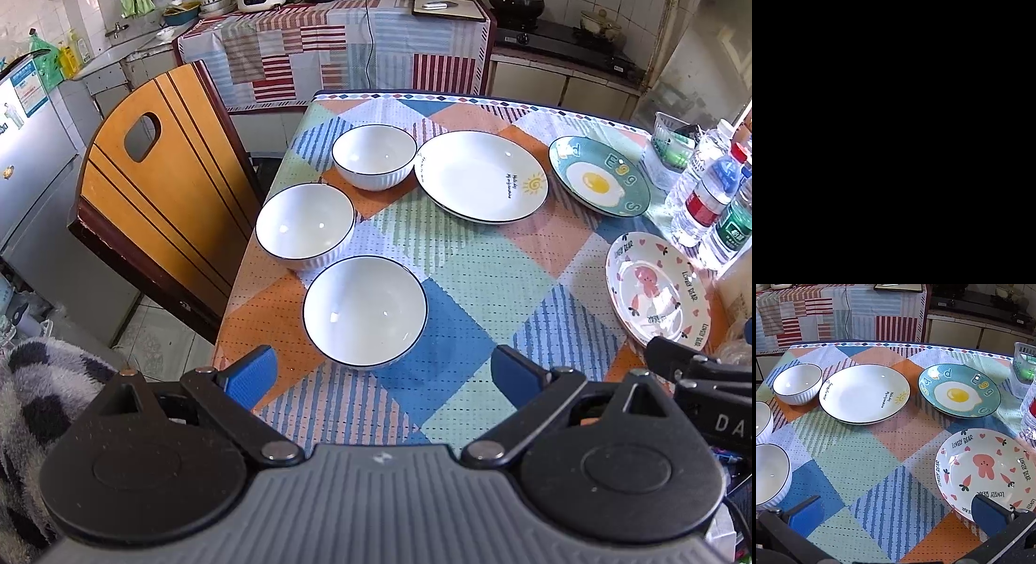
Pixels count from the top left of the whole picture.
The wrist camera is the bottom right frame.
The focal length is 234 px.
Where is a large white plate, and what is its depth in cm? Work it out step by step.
Position in the image: (864, 394)
Endpoints: (821, 404), (908, 383)
Apparent size = √((908 − 821)² + (404 − 383)²) = 89 px
Real size ≈ 19.9 cm
Depth = focal length × real size / apparent size = 234 × 19.9 / 89 = 52.3 cm
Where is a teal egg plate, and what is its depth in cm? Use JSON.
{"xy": [959, 391], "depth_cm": 55.3}
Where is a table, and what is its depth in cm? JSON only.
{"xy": [869, 453], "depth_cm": 43.6}
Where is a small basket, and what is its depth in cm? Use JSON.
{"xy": [1027, 365], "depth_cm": 48.3}
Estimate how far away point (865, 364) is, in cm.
62.6
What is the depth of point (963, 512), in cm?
34.9
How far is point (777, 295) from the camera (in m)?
1.152
